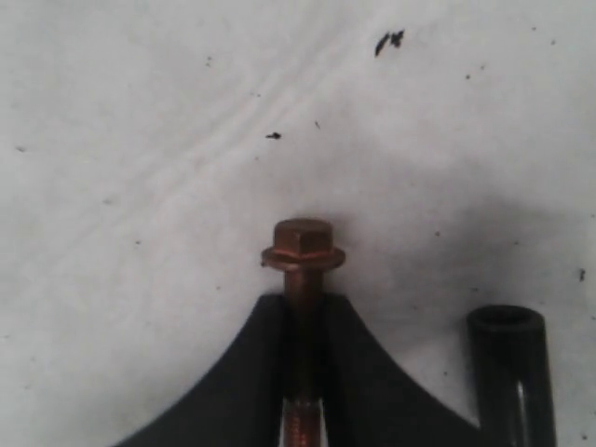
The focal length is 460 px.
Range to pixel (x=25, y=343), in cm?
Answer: approx. 12.5 cm
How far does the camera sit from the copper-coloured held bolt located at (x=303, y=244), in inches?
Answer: approx. 4.3 in
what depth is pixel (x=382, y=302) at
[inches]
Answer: approx. 5.0 in
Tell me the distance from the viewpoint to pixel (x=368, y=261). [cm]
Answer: approx. 12.6 cm
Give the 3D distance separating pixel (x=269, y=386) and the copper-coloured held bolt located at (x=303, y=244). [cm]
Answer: approx. 3.9 cm
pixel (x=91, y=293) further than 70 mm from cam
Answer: yes
